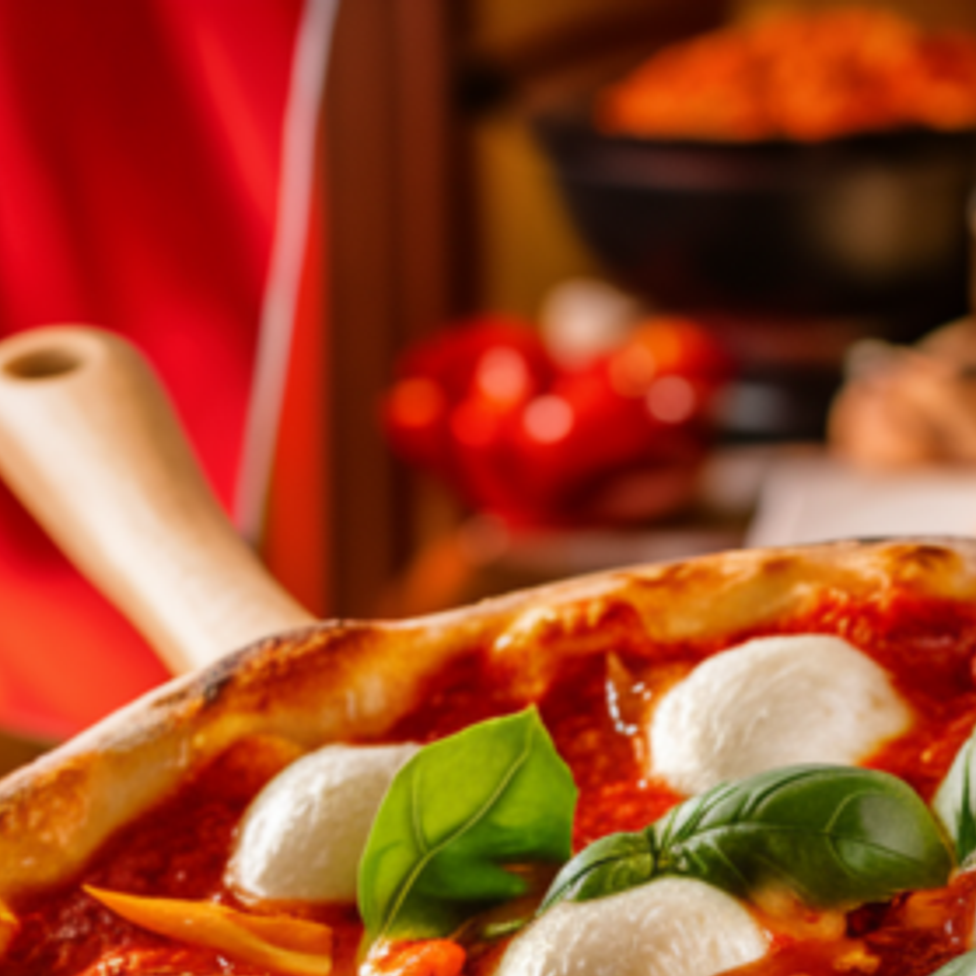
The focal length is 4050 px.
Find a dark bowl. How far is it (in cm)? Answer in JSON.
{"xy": [774, 218], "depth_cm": 153.3}
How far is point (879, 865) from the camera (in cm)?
74.3
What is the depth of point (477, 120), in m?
1.860
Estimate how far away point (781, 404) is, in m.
1.625
